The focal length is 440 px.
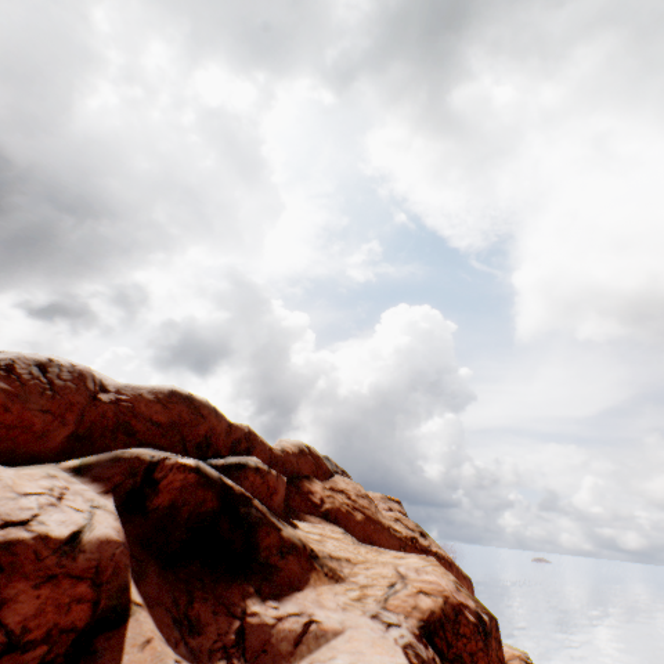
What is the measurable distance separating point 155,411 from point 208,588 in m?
10.9

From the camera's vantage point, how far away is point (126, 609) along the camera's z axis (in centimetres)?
1452

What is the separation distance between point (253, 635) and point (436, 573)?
35.0ft

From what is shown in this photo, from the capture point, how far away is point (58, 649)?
13.0m

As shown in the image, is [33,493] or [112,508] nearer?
[33,493]

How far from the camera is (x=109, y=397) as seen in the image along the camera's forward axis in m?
25.2

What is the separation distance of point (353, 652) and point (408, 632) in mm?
2723

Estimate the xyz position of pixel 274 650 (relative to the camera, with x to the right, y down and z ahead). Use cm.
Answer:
(-182, 1082, 1624)

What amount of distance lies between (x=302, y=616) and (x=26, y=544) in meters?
9.67

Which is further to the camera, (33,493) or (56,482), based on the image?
(56,482)

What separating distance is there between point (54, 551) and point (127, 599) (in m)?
2.62

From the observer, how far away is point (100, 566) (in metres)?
14.6

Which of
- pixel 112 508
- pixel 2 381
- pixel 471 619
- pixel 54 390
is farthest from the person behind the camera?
pixel 54 390

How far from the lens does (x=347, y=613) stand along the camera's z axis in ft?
61.2

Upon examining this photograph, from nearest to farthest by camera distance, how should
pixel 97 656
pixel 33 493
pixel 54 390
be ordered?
pixel 97 656, pixel 33 493, pixel 54 390

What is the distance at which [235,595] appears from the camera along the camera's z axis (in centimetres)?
1757

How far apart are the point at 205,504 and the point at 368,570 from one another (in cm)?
887

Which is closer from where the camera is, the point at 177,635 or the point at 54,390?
the point at 177,635

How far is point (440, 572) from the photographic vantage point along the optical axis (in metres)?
23.9

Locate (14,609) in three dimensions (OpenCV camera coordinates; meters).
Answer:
(-8.18, 7.18, 12.95)

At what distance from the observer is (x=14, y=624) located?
12.8 meters

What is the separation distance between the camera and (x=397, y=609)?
1951 centimetres

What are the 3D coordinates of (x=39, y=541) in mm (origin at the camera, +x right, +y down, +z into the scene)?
(-8348, 6001, 14133)
